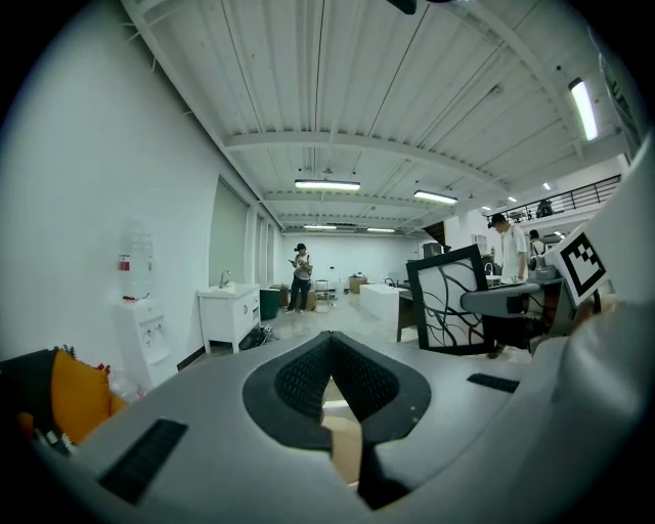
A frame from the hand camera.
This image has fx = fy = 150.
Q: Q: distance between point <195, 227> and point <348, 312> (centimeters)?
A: About 352.8 centimeters apart.
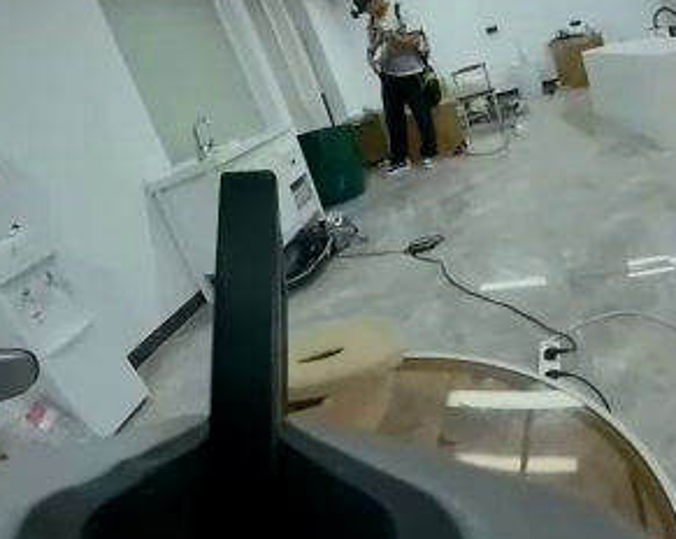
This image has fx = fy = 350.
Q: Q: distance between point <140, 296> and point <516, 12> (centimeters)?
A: About 612.0 centimeters apart.
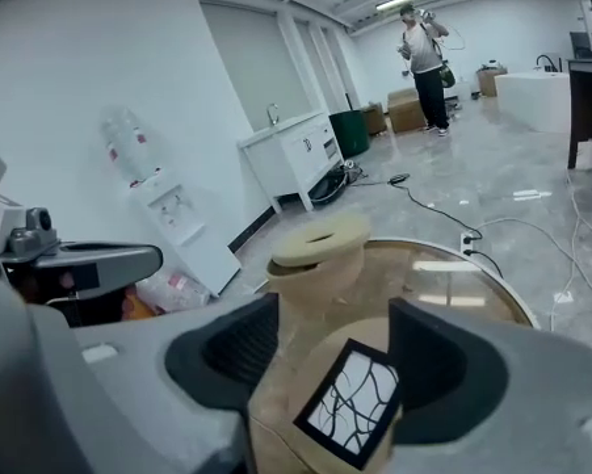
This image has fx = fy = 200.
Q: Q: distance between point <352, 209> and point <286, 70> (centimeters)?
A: About 249.2 centimeters apart.
